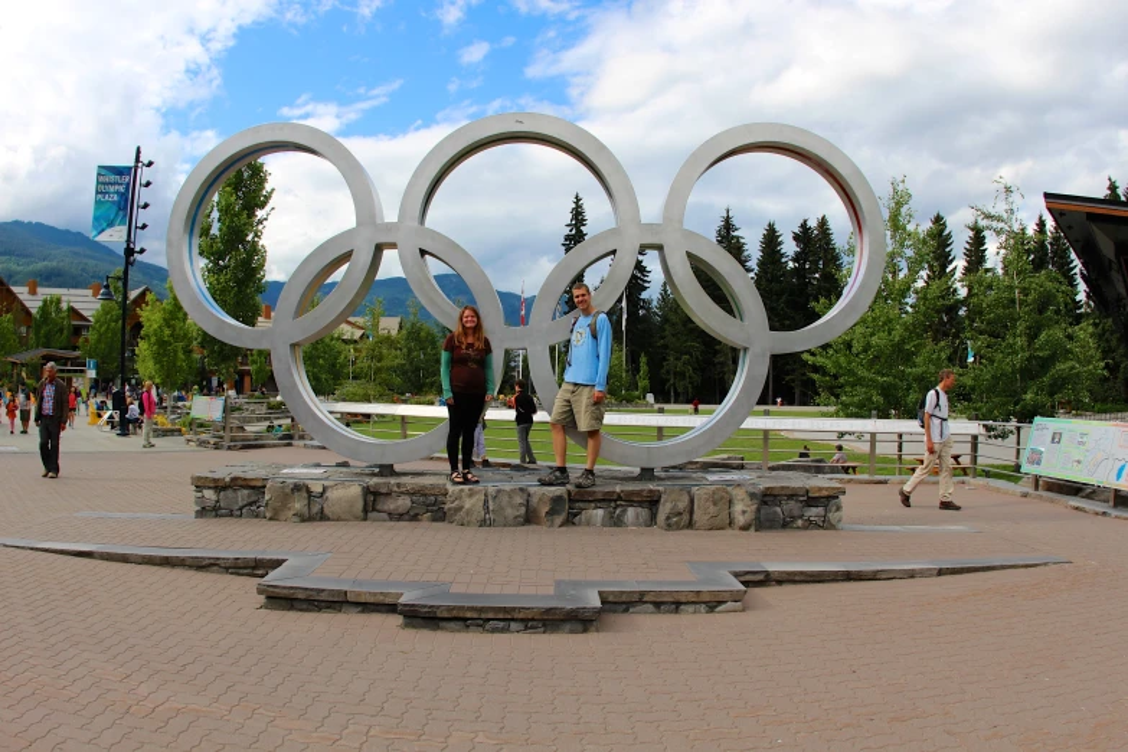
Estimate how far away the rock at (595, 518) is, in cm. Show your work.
Edges: (573, 520), (612, 521)
Physical span: about 38.1 cm
Apparent span = sqrt((612 - 573)^2 + (521 - 520)^2) = 39 px
Focal length: about 750 px
Distance = focal length * physical span / apparent span = 750 * 38.1 / 39 = 732.7 cm
